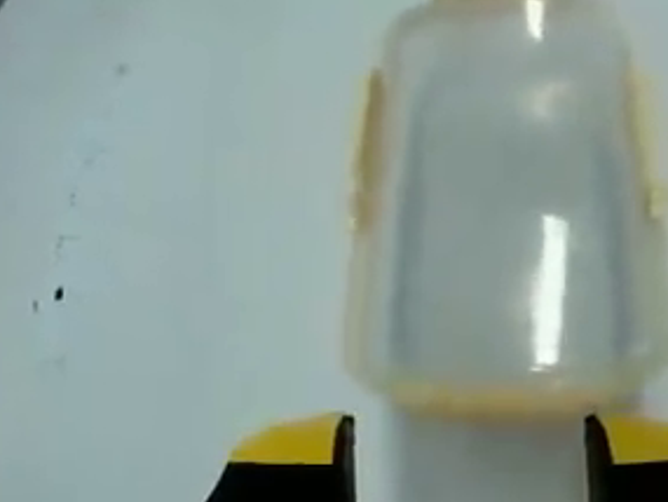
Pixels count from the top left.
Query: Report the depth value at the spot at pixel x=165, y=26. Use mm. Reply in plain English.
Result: About 414 mm.
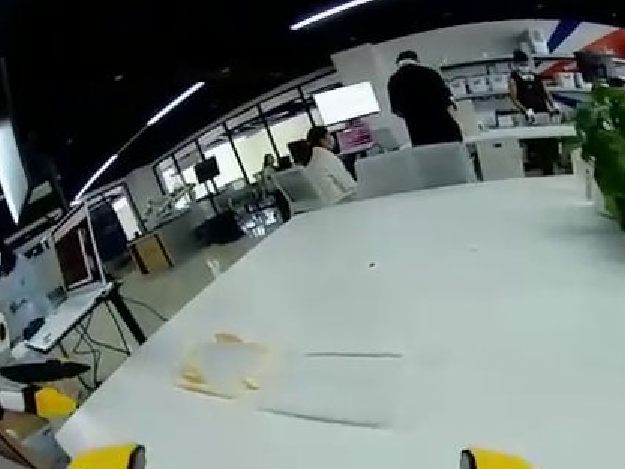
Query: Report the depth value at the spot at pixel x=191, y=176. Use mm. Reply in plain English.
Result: About 5305 mm.
